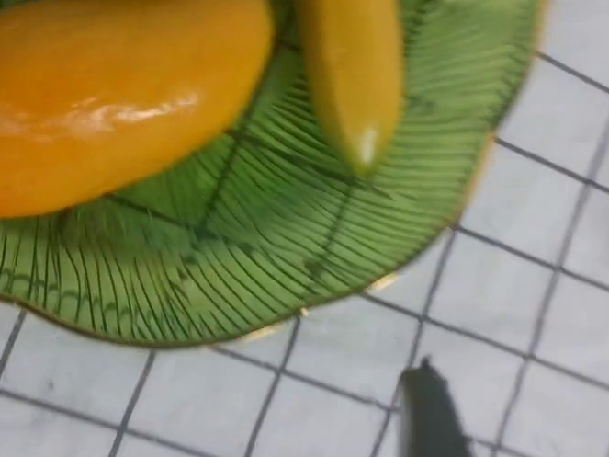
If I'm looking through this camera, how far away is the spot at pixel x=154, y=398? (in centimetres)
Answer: Depth: 30.0 cm.
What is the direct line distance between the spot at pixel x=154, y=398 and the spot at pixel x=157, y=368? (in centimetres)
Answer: The distance is about 1.1 cm.
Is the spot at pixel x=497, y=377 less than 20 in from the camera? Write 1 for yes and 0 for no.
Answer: 1
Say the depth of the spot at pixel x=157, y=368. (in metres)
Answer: About 0.301 m.
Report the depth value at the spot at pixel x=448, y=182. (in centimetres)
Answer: Around 29.5 cm.
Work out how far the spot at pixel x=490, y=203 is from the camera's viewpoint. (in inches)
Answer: I'd say 13.3 in.
